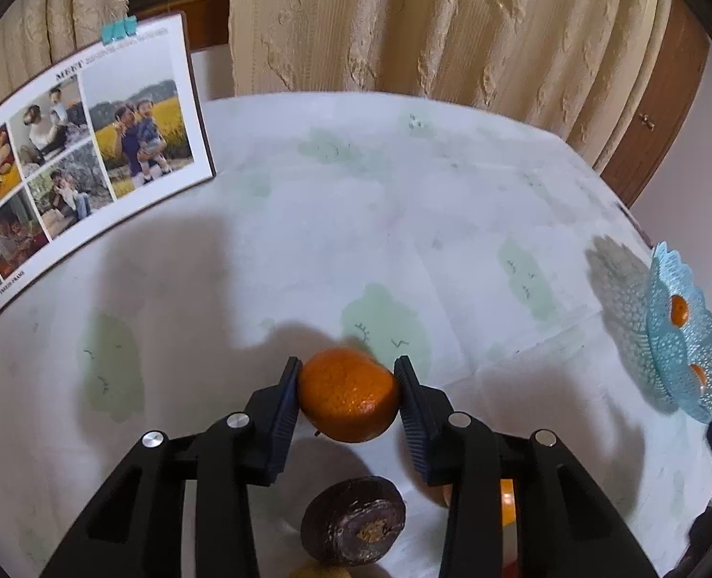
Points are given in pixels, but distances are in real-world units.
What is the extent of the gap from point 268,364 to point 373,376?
57mm

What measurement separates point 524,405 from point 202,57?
25.83 inches

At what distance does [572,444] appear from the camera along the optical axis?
4.86 inches

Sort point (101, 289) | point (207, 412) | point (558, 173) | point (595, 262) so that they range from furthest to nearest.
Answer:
point (558, 173) > point (595, 262) > point (101, 289) > point (207, 412)

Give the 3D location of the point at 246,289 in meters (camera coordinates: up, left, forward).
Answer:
(-0.001, 0.060, 0.153)

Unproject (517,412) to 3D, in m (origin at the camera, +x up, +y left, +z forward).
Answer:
(-0.068, -0.089, 0.134)

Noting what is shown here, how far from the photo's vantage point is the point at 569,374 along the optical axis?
0.494ft

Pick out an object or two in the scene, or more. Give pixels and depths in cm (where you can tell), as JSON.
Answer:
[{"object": "white cloth-covered table", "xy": [399, 203], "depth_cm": 21.0}, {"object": "round orange mandarin", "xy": [348, 395], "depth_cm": 9.6}, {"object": "propped photo collage board", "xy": [88, 165]}]

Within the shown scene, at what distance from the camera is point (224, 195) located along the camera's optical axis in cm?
19.2

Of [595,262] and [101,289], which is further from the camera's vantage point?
[595,262]

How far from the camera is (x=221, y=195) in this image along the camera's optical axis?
7.57 inches

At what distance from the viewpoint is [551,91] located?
1.670ft

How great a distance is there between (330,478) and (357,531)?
33 millimetres

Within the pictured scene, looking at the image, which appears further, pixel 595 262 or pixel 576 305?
pixel 595 262

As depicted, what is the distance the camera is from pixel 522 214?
234 mm

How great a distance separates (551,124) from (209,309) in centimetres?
93.3

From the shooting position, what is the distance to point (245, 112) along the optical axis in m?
0.236

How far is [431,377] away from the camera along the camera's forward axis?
14.1 cm
